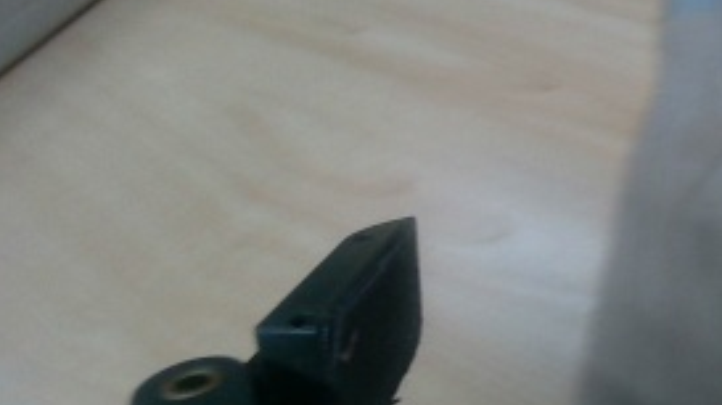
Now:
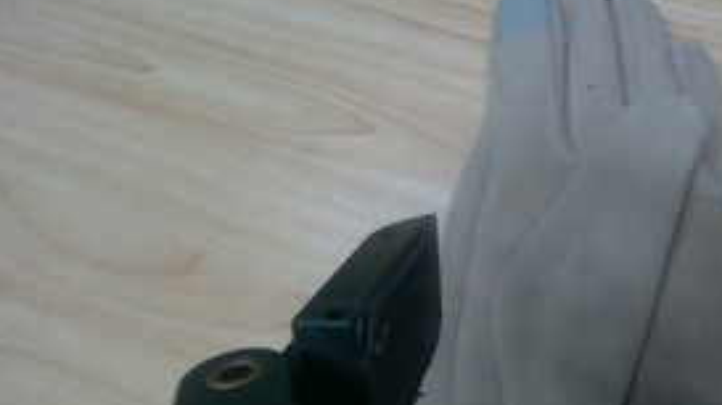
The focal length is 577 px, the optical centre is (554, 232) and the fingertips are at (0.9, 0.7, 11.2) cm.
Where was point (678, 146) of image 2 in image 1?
out of view
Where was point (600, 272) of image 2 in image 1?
out of view
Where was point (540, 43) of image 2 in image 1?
[710, 21]
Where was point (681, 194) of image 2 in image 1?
out of view
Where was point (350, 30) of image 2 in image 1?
[532, 6]
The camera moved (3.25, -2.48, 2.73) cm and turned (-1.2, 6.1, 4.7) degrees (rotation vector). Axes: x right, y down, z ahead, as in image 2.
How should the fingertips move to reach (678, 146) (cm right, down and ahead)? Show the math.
In image 1: out of view, so can't triangulate
Estimated depth ≈ 16.2 cm
Right of the camera = (x − centre x) × depth ÷ focal length = (678 − 554) × 16.2 ÷ 577 = 3.5 cm
Down from the camera = (y − centre y) × depth ÷ focal length = (146 − 232) × 16.2 ÷ 577 = -2.4 cm
From the fingertips = (right, down, depth) − fingertips = (3.5, -2.4, 16.2) − (0.9, 0.7, 11.2) = (2.6, -3.1, 5.0) cm
Would the fingertips close on that exact spot? no
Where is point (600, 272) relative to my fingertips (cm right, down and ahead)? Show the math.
In image 1: out of view, so can't triangulate
Estimated depth ≈ 14.7 cm
Right of the camera = (x − centre x) × depth ÷ focal length = (600 − 554) × 14.7 ÷ 577 = 1.2 cm
Down from the camera = (y − centre y) × depth ÷ focal length = (272 − 232) × 14.7 ÷ 577 = 1.0 cm
From the fingertips = (right, down, depth) − fingertips = (1.2, 1.0, 14.7) − (0.9, 0.7, 11.2) = (0.3, 0.3, 3.5) cm
Would the fingertips close on that exact spot? no
